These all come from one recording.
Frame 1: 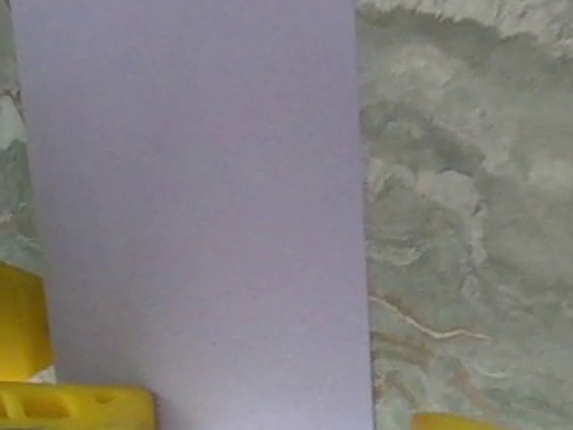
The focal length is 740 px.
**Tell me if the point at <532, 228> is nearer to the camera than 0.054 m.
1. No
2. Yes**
1. No

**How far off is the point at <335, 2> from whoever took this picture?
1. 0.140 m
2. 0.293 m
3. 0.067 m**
1. 0.140 m

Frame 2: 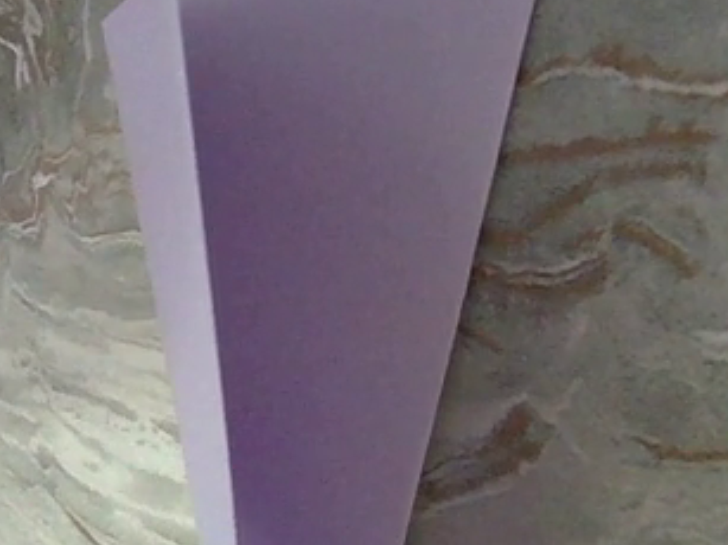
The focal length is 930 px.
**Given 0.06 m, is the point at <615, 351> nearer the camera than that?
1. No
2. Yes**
1. No

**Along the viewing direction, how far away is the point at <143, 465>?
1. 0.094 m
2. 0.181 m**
2. 0.181 m

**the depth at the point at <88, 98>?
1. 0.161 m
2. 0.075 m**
1. 0.161 m

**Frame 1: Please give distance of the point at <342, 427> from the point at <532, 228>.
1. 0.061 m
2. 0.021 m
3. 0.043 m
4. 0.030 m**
1. 0.061 m

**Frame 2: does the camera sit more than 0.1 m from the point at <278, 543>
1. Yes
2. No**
1. Yes

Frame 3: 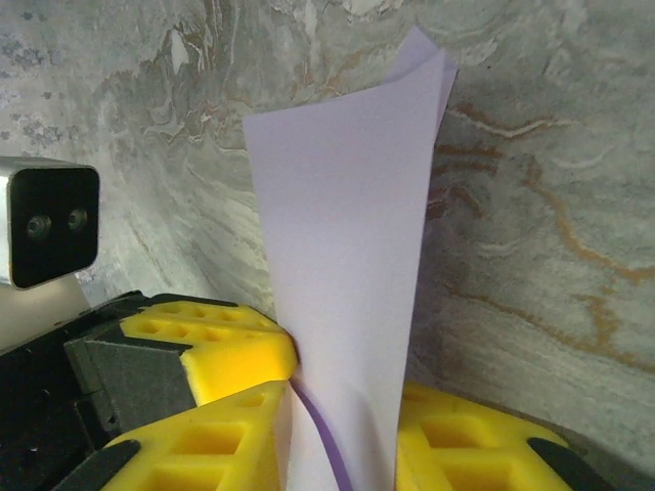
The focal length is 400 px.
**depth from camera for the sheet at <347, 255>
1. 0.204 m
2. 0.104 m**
2. 0.104 m

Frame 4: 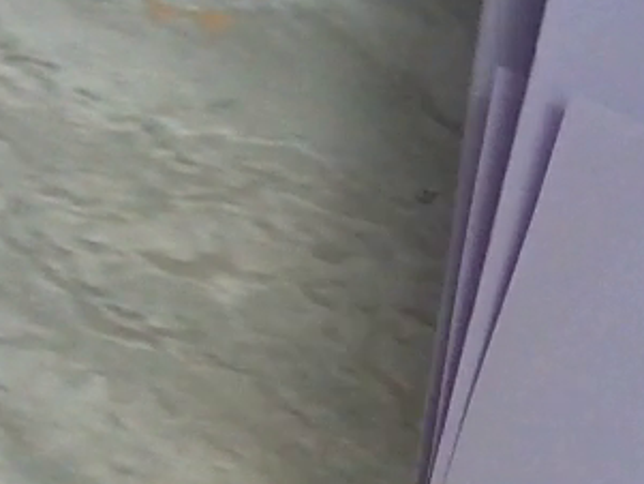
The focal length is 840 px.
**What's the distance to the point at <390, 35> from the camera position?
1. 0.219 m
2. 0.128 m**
2. 0.128 m

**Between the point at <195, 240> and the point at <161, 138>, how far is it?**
0.015 m.

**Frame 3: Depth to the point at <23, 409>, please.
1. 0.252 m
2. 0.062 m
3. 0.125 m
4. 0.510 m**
3. 0.125 m

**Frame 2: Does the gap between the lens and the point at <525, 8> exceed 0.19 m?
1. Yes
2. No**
2. No

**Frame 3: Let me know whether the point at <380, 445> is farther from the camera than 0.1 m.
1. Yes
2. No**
2. No

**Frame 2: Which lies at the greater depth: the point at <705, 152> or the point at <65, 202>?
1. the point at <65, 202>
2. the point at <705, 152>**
1. the point at <65, 202>

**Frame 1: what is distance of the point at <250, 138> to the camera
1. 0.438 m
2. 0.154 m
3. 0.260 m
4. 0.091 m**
2. 0.154 m

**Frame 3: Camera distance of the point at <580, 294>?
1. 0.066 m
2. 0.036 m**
1. 0.066 m

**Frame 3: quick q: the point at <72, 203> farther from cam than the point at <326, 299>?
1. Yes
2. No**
1. Yes

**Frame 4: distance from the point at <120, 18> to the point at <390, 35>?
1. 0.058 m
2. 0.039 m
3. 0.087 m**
2. 0.039 m

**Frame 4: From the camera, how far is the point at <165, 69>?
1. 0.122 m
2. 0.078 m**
1. 0.122 m

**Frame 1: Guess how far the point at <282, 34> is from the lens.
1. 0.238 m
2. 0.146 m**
2. 0.146 m

